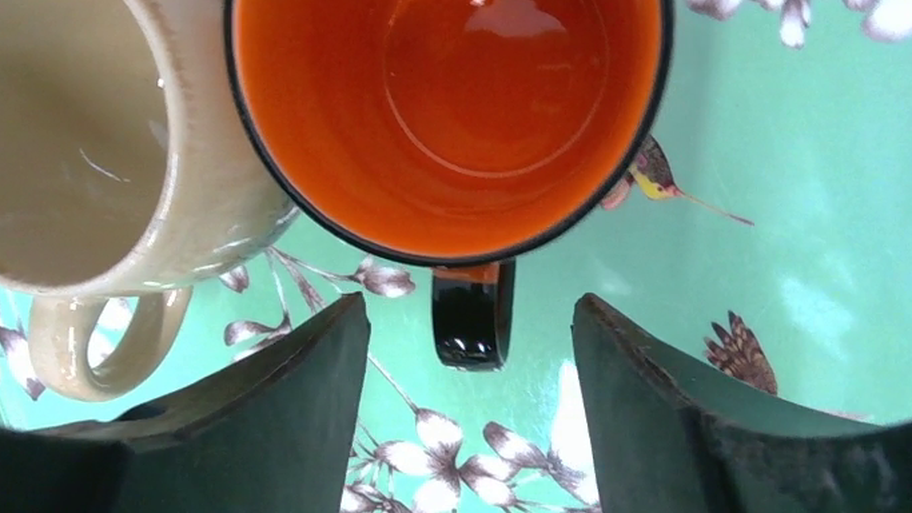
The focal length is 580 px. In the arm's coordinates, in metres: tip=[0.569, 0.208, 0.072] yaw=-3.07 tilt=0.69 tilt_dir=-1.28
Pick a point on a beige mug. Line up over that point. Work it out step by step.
Beige mug: pixel (34, 94)
Where the gripper would land: (468, 304)
Error right in the image ≈ -0.125 m
Error up in the image ≈ 0.056 m
Image right, in the arm's axes = (cos(yaw), sin(yaw)) = (cos(-3.07), sin(-3.07)) = (-0.997, -0.072)
Image up, in the arm's axes = (-sin(yaw), cos(yaw)) = (0.072, -0.997)
Move = error right × image right + error up × image up = -0.125 × (-0.997, -0.072) + 0.056 × (0.072, -0.997) = (0.129, -0.047) m
Goal = tip + move = (0.569, 0.208) + (0.129, -0.047) = (0.698, 0.161) m
Distance to move = √(0.129² + (-0.047)²) = 0.137 m
Lined up to begin with (within 0.02 m)? 0.137 ≥ 0.02, so no
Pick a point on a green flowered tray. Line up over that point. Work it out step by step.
Green flowered tray: pixel (861, 173)
Where the gripper would land: (468, 304)
Error right in the image ≈ 0.113 m
Error up in the image ≈ 0.030 m
Image right, in the arm's axes = (cos(yaw), sin(yaw)) = (cos(-3.07), sin(-3.07)) = (-0.997, -0.072)
Image up, in the arm's axes = (-sin(yaw), cos(yaw)) = (0.072, -0.997)
Move = error right × image right + error up × image up = 0.113 × (-0.997, -0.072) + 0.030 × (0.072, -0.997) = (-0.111, -0.038) m
Goal = tip + move = (0.569, 0.208) + (-0.111, -0.038) = (0.458, 0.170) m
Distance to move = √((-0.111)² + (-0.038)²) = 0.117 m
Lined up to begin with (within 0.02 m)? 0.117 ≥ 0.02, so no
